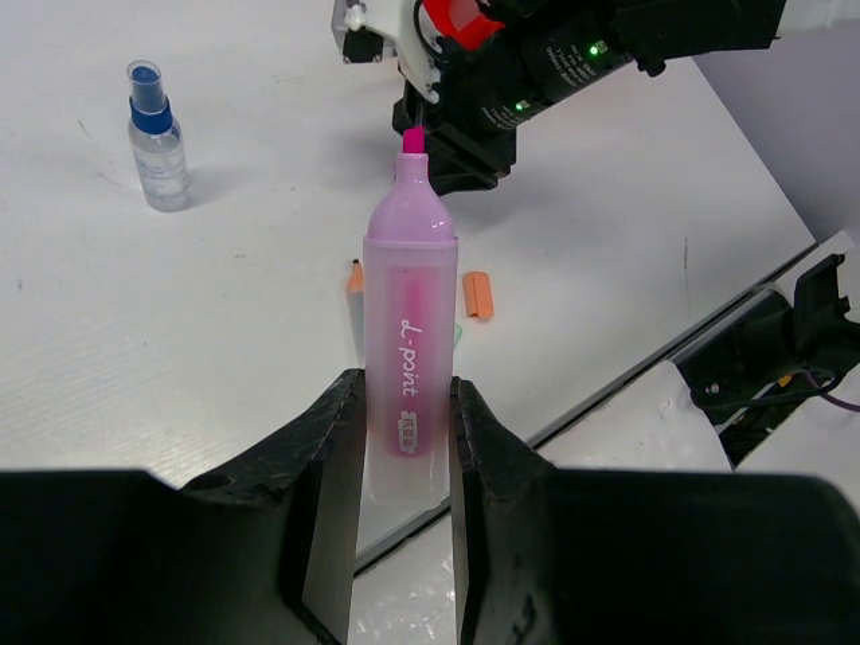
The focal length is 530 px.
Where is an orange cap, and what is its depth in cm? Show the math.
Position in the image: (476, 281)
Edges: (474, 271), (481, 318)
Size in pixels = √((481 - 474)² + (318 - 271)²) = 48 px
Actual size ≈ 4.3 cm
Distance from the camera = focal length · actual size / size in pixels = 530 · 4.3 / 48 = 47.5 cm
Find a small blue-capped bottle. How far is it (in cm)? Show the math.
Position in the image: (153, 128)
Edges: (130, 142), (180, 130)
Size in pixels = √((180 - 130)² + (142 - 130)²) = 51 px
Actual size ≈ 3.1 cm
Distance from the camera = focal length · actual size / size in pixels = 530 · 3.1 / 51 = 32.2 cm
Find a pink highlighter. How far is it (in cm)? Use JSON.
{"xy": [410, 241], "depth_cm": 12.2}
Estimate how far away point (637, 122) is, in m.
0.626
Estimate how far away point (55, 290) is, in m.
0.358
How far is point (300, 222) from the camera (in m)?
0.436
